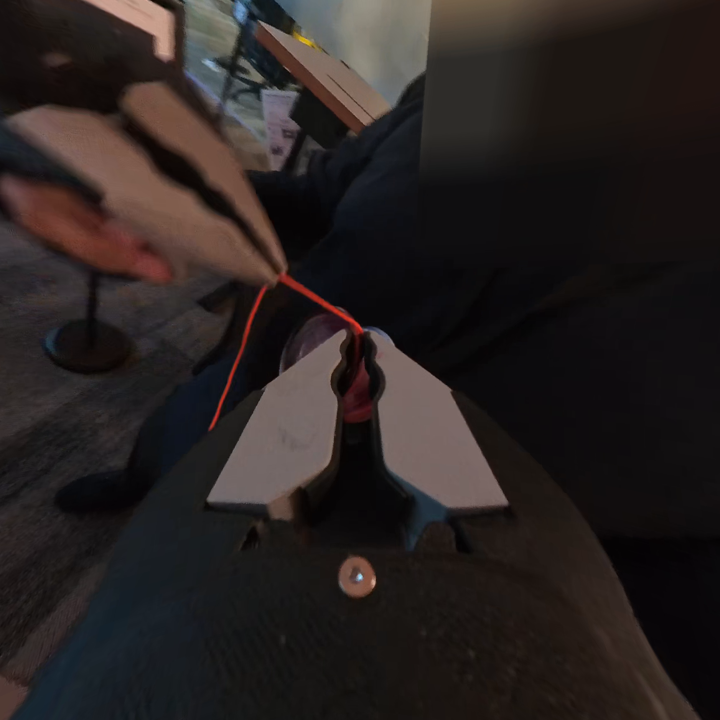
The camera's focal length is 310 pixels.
Measured from the camera, pixel (638, 532) is 16.0 centimeters away.
Measured from the camera, pixel (188, 472) is 7.1 centimeters away.
Measured from the camera, pixel (205, 5) is 429.4 centimeters away.
Measured from the camera, pixel (320, 135) is 96.0 centimeters away.
